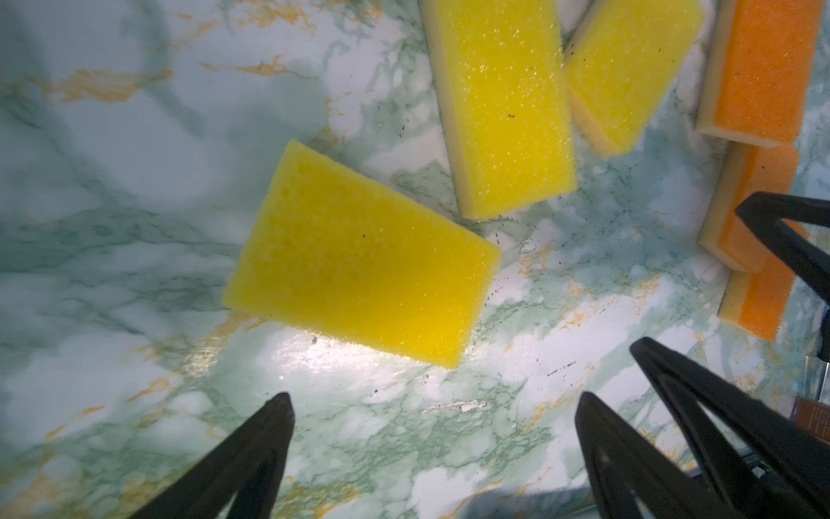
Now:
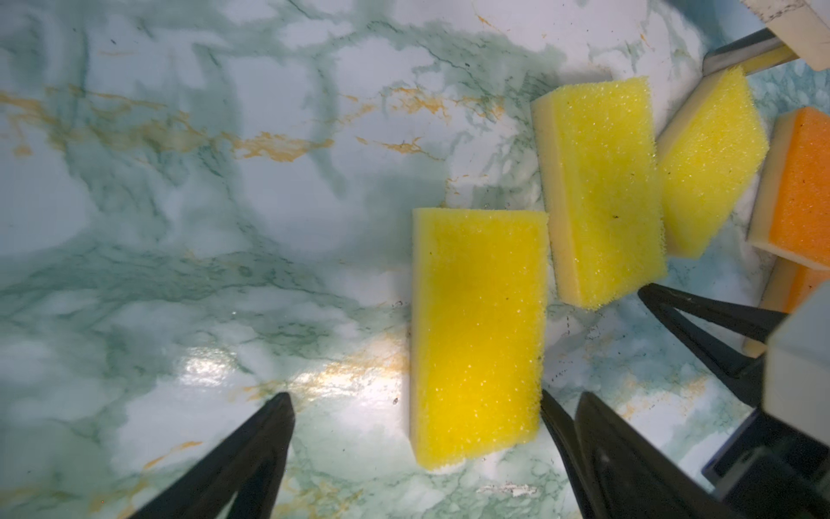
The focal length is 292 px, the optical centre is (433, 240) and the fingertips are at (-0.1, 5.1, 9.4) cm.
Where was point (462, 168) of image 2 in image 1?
[342, 84]
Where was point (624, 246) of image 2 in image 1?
[524, 149]
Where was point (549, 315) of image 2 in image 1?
[479, 235]
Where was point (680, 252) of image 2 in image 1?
[611, 149]
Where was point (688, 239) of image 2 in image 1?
[619, 133]
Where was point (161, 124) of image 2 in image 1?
out of view
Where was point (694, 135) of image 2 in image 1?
[612, 12]
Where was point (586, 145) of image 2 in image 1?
[473, 34]
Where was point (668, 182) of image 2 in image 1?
[586, 70]
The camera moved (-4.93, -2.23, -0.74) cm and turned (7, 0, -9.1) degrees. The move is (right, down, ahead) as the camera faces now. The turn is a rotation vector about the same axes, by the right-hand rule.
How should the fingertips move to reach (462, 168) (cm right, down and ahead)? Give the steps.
In image 1: (342, 84)
Lens distortion: small
Corrected for the turn = (342, 84) rotated by (-7, 0, 9.1) degrees = (369, 116)
Parallax in x = 369 - 462 = -93 px
Pixels from centre = 369 - 433 = -64 px
Depth = (focal length · move right - pixels from centre · move ahead) / parallax = (292 · (-4.93) - (-64) · (-0.74)) / (-93) = (-1439.56 - 47.36) / (-93) = -1486.92 / (-93) = 16.0 cm
Right of the camera ≈ 1.6 cm
Down from the camera ≈ -3.7 cm
From the fingertips = (right, down, depth) - fingertips = (1.6, -3.7, 16.0) - (-0.1, 5.1, 9.4) = (1.7, -8.8, 6.6) cm
Would the fingertips close on that exact spot? no
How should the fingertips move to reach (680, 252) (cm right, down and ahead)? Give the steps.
In image 1: (611, 149)
Lens distortion: small
Corrected for the turn = (611, 149) rotated by (-7, 0, 9.1) degrees = (616, 215)
Parallax in x = 616 - 680 = -64 px
Pixels from centre = 616 - 433 = 183 px
Depth = (focal length · move right - pixels from centre · move ahead) / parallax = (292 · (-4.93) - 183 · (-0.74)) / (-64) = (-1439.56 - (-135.42)) / (-64) = -1304.14 / (-64) = 20.4 cm
Right of the camera = (x - centre x) · depth / focal length = (680 - 433) · 20.4 / 292 = 17.3 cm
Down from the camera = (y - centre y) · depth / focal length = (252 - 240) · 20.4 / 292 = 0.8 cm
From the fingertips = (right, down, depth) - fingertips = (17.3, 0.8, 20.4) - (-0.1, 5.1, 9.4) = (17.4, -4.3, 11.0) cm
Would the fingertips close on that exact spot? no
